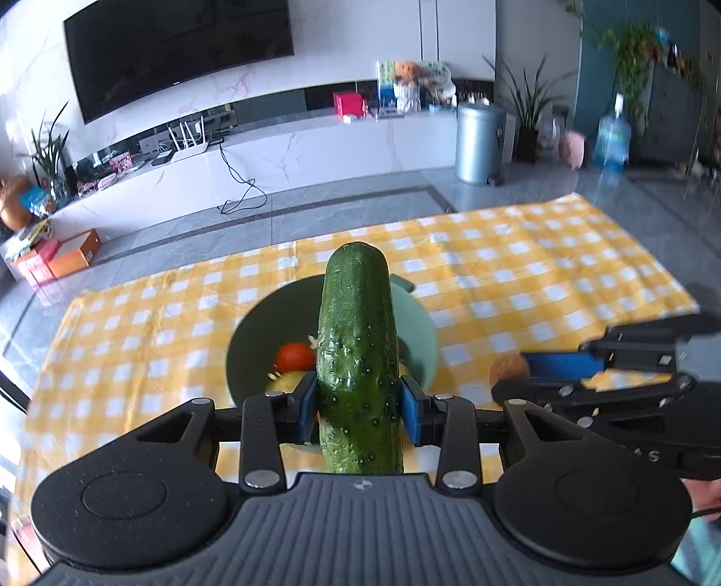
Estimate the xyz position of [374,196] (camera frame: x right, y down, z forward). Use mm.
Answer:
(58, -492, 1531)

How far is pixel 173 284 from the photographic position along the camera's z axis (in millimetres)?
509

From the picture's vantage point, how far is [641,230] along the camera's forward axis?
1.284 meters

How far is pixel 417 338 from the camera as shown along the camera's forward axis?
334 millimetres

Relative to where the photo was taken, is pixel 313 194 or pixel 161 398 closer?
pixel 161 398

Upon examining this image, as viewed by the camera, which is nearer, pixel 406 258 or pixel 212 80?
pixel 406 258

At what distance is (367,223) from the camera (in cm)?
136.7

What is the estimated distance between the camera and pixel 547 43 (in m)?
1.461

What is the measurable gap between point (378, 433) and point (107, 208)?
1.978 meters

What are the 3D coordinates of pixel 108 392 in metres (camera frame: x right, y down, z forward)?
(-0.349, 0.126, 0.354)

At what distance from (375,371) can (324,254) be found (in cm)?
41.5

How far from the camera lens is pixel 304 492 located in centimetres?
5.7

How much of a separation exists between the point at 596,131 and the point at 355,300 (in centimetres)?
290.1

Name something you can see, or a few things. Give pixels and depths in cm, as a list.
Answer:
- dark green cucumber [358, 355]: 13.2 cm
- green bowl [421, 325]: 32.3 cm
- metal bin [477, 142]: 143.4 cm

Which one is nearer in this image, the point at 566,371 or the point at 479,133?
the point at 566,371

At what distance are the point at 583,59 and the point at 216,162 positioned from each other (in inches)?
99.28

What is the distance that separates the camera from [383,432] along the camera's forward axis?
0.121m

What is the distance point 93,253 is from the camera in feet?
4.672
